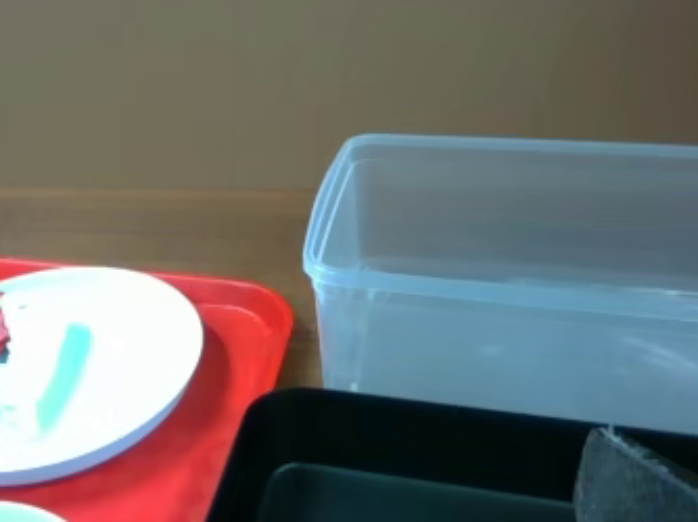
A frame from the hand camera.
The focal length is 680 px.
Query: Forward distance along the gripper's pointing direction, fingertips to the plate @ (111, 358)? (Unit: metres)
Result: 0.260 m
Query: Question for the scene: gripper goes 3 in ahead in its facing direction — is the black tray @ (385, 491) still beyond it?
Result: yes
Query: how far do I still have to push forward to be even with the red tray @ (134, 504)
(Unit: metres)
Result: 0.158 m
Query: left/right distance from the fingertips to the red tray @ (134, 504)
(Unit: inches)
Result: left: 2.2 in
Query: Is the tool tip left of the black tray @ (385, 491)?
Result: yes
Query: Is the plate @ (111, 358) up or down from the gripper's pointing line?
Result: down
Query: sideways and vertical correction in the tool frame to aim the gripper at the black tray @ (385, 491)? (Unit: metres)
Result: right: 0.061 m, then down: 0.178 m
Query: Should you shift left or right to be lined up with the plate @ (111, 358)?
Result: left
